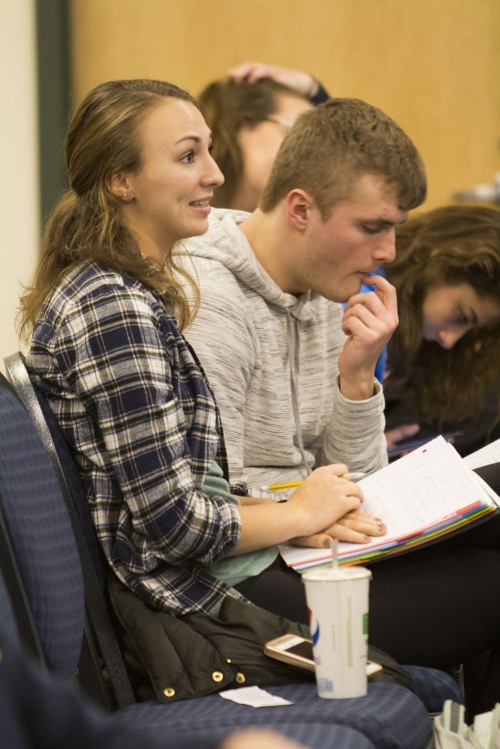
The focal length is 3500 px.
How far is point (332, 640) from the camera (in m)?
4.948
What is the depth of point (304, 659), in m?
5.040
